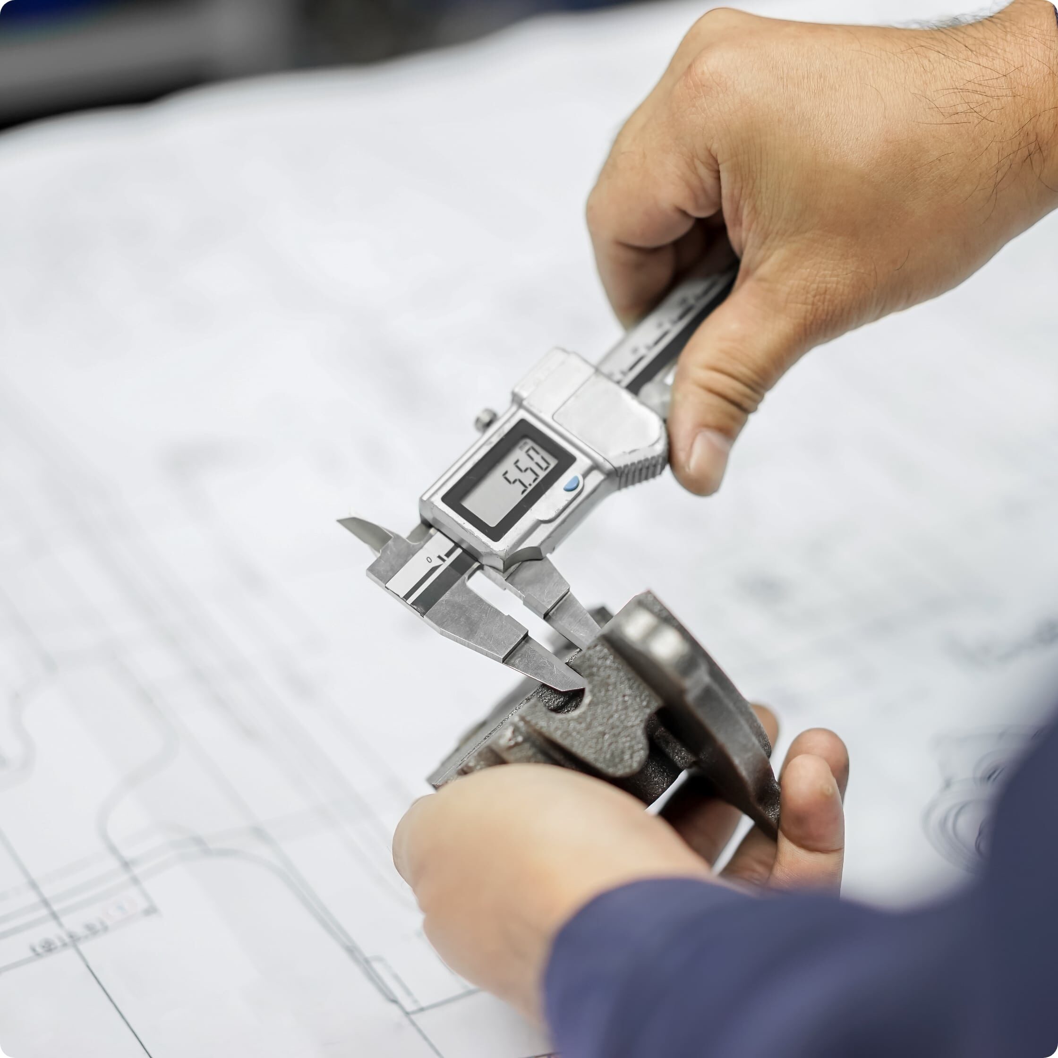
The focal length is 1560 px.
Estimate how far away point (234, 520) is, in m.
0.60
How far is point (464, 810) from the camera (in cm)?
39.4
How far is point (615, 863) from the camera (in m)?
0.36
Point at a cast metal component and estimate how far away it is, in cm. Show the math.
Position in the image: (636, 719)
Edge pixels: (474, 728), (763, 728)
Span in pixels = 763 − 474 = 289 px
Physical span ≈ 7.6 cm
Depth = focal length × physical span / span in pixels = 1560 × 7.6 / 289 = 41.0 cm
